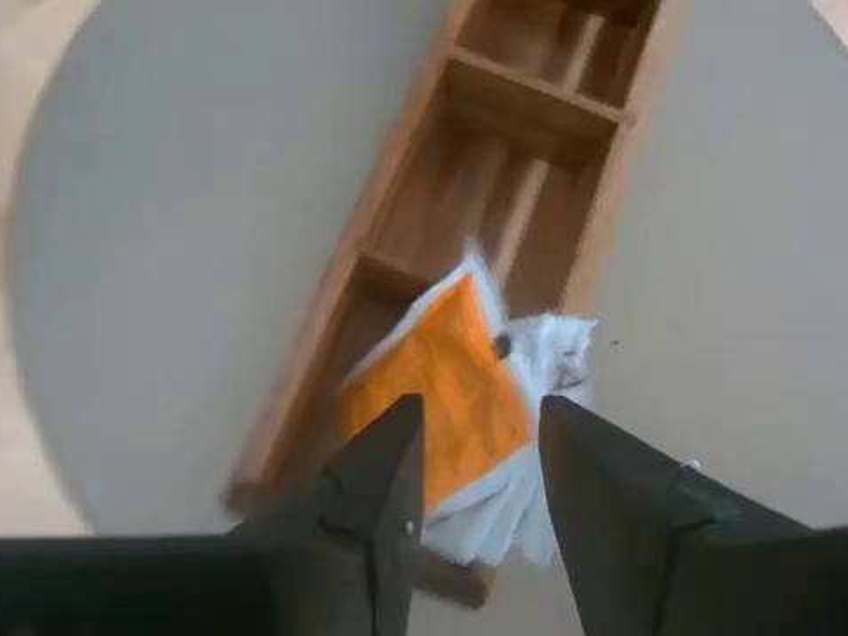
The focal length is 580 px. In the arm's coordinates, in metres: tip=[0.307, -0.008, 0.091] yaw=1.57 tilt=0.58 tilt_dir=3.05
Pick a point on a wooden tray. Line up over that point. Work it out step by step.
Wooden tray: pixel (504, 159)
Spot straight below the gripper: (467, 426)
Error right in the image ≈ 0.023 m
Error up in the image ≈ 0.108 m
Image right, in the arm's axes = (cos(yaw), sin(yaw)) = (cos(1.57), sin(1.57)) = (0.001, 1.000)
Image up, in the arm's axes = (-sin(yaw), cos(yaw)) = (-1.000, 0.001)
Move = error right × image right + error up × image up = 0.023 × (0.001, 1.000) + 0.108 × (-1.000, 0.001) = (-0.108, 0.023) m
New position = tip + move = (0.307, -0.008) + (-0.108, 0.023) = (0.199, 0.015) m
Length of the move = √((-0.108)² + 0.023²) = 0.110 m
Lined up before moving (within 0.02 m)? 0.110 ≥ 0.02, so no
